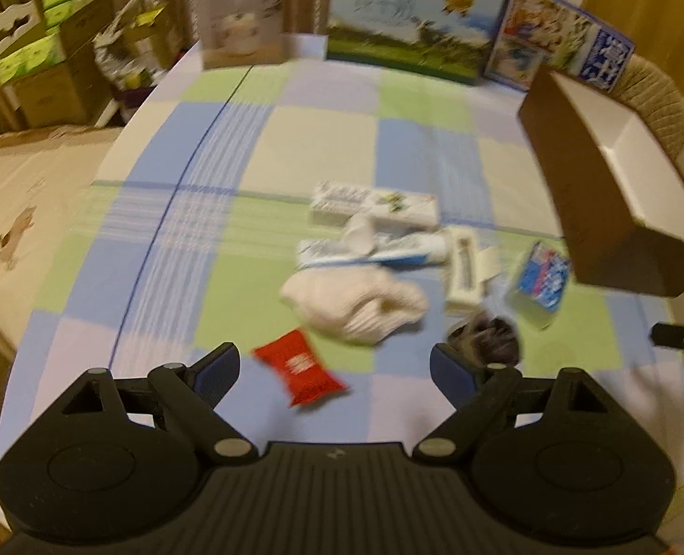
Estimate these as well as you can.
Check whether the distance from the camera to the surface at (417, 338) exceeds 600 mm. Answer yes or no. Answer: No.
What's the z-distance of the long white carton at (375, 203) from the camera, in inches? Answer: The range from the camera to the long white carton at (375, 203) is 13.2 in.
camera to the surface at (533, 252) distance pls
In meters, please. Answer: The surface at (533, 252) sits 0.322 m from the camera.
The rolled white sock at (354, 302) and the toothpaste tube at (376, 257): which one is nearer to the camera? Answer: The nearer to the camera, of the rolled white sock at (354, 302) and the toothpaste tube at (376, 257), is the rolled white sock.
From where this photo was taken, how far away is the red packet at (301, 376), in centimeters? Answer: The depth of the red packet at (301, 376) is 23.9 cm.
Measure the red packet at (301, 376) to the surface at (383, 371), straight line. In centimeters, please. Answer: The Euclidean distance from the red packet at (301, 376) to the surface at (383, 371) measures 7.3 cm.
